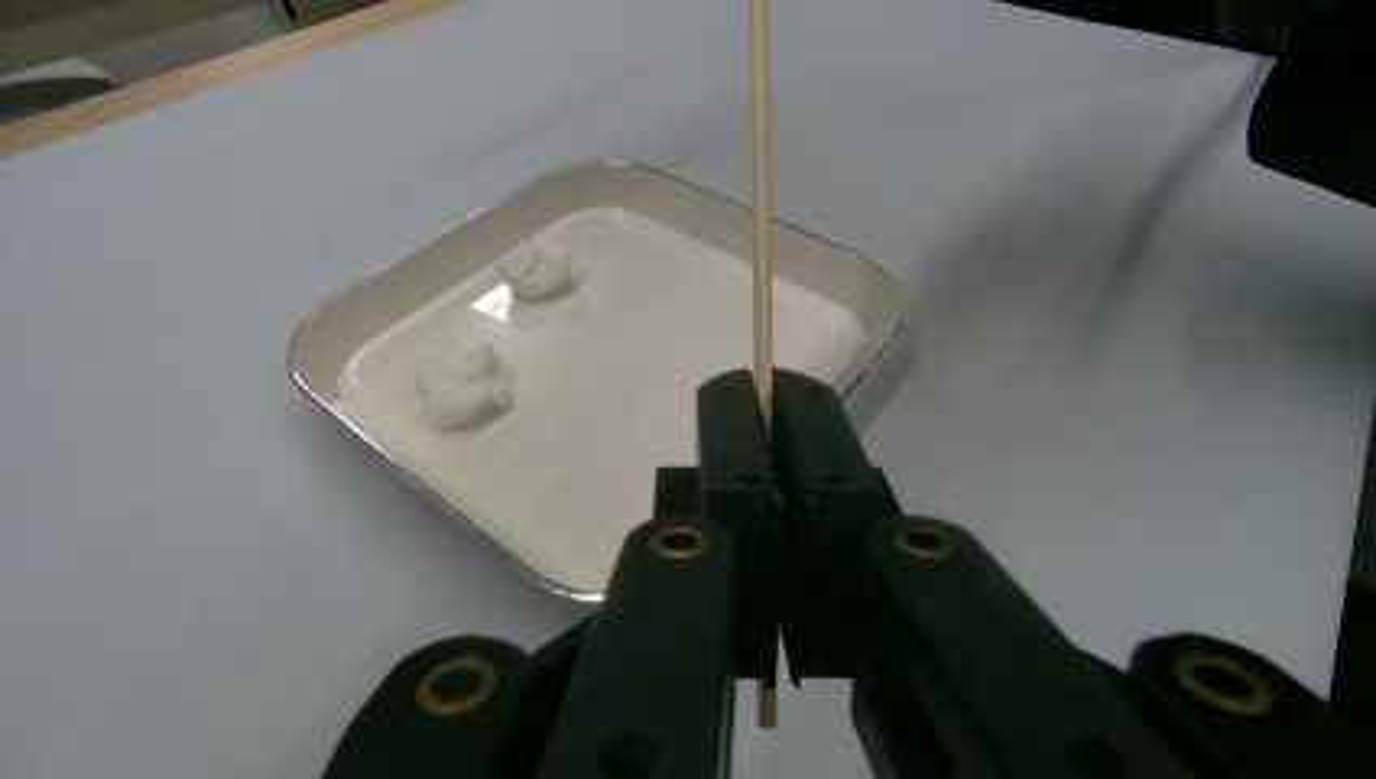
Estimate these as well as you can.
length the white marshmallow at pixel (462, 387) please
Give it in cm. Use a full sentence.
A ruler laid along the white marshmallow at pixel (462, 387) would read about 2.5 cm.
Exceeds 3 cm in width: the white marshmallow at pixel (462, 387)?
no
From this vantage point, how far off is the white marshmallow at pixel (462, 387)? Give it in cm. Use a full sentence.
The distance between the camera and the white marshmallow at pixel (462, 387) comes out to 20.4 cm.
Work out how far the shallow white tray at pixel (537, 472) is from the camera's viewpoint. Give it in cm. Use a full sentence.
From the viewpoint of this photo, the shallow white tray at pixel (537, 472) is 19.7 cm away.
